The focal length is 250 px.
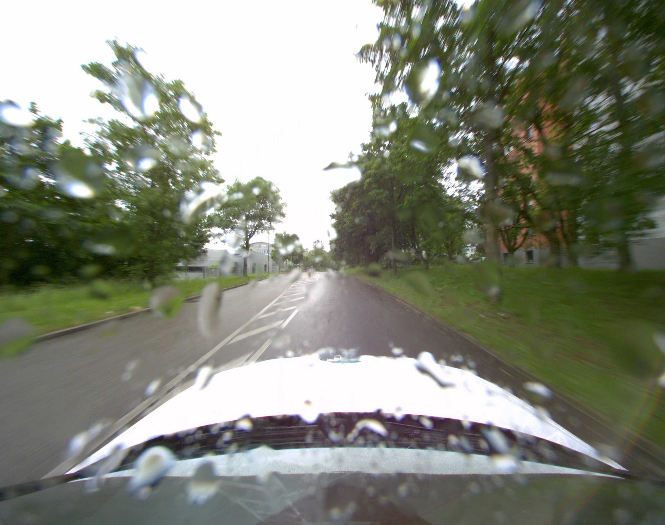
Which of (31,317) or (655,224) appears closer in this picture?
(31,317)

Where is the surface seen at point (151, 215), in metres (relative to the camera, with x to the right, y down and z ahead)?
(-10.09, -2.46, 13.54)

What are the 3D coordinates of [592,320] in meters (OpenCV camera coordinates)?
(4.60, 1.06, 4.47)

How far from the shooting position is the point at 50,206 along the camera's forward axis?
15.6 metres

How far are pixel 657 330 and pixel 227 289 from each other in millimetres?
15935

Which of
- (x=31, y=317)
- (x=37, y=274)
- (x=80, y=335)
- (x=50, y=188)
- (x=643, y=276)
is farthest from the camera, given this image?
(x=37, y=274)

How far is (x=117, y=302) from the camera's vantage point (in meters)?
8.72

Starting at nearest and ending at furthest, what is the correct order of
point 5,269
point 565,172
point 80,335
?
1. point 565,172
2. point 80,335
3. point 5,269

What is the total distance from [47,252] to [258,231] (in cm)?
1584

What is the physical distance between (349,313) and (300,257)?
68716 millimetres

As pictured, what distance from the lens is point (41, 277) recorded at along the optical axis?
18280 mm

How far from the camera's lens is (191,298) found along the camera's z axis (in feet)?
35.6

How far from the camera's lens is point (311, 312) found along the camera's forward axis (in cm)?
747

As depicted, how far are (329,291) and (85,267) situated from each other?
2688 centimetres

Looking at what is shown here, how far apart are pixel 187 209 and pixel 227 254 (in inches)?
1630

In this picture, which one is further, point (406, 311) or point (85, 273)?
point (85, 273)

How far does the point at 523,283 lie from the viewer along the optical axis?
813cm

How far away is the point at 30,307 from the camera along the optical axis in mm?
7129

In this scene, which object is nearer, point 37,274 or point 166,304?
point 166,304

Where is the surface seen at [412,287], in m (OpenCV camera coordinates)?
(3.62, 1.27, 11.95)

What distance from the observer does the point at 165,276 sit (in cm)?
1439

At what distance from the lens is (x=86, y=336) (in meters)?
5.18

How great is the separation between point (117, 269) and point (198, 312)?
2450 centimetres
